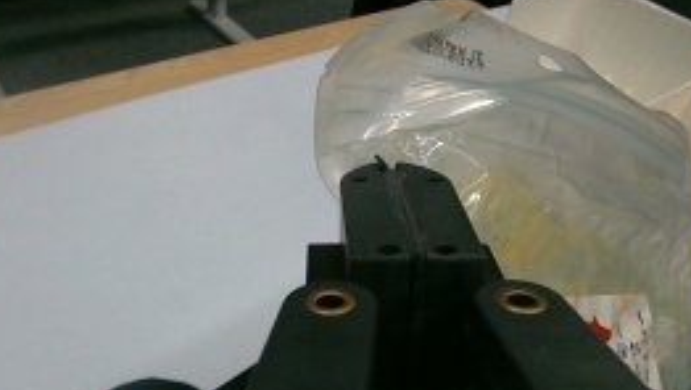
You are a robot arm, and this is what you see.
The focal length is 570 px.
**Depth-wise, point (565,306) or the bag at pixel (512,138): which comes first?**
point (565,306)

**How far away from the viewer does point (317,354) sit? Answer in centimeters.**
6.7 cm

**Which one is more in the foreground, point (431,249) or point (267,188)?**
point (431,249)

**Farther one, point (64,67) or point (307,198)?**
point (64,67)

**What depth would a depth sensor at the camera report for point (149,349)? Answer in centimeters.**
29.0 cm

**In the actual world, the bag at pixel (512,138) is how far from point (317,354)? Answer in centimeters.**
11.8 cm

